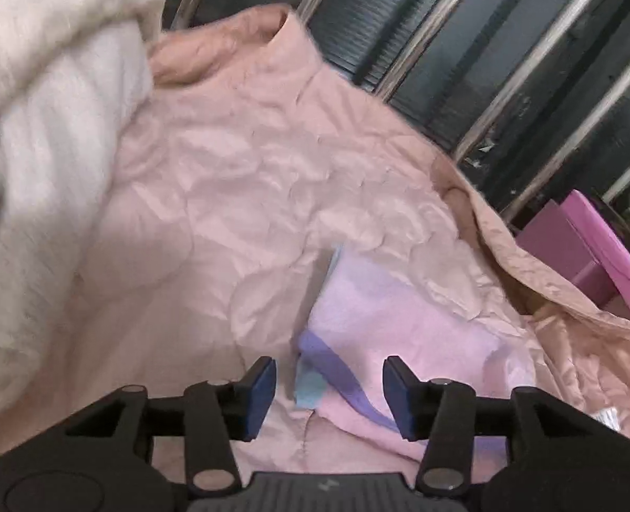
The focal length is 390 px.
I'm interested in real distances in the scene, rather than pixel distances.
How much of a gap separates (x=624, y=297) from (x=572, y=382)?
164 millimetres

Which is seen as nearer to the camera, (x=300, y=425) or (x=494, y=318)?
(x=300, y=425)

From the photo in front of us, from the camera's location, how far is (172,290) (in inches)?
7.27

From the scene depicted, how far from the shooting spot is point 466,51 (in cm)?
44.3

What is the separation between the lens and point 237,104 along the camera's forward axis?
37.1 cm

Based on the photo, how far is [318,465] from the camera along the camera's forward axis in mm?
157

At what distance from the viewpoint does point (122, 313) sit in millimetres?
160

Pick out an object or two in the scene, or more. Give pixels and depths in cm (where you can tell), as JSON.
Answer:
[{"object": "cream knitted blanket", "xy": [5, 122], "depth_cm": 11.5}, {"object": "small light-pink garment", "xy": [399, 317]}, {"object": "magenta box", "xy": [609, 259], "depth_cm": 39.2}, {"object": "crumpled pink quilted cover", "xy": [226, 185], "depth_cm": 26.9}]

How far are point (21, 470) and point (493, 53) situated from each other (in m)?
0.577

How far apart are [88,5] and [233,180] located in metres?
0.163

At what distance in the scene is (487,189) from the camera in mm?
582

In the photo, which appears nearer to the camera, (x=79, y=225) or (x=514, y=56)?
(x=79, y=225)

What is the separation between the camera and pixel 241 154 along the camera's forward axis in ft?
1.014

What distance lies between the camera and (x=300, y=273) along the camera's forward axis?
24.6 centimetres

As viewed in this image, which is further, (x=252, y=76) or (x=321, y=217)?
(x=252, y=76)

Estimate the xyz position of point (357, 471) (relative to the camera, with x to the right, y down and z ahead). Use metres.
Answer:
(0.019, 0.101, 0.164)

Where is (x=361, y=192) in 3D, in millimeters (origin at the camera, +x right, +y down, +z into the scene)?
(44, -60, 367)

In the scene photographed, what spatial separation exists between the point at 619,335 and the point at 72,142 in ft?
1.512
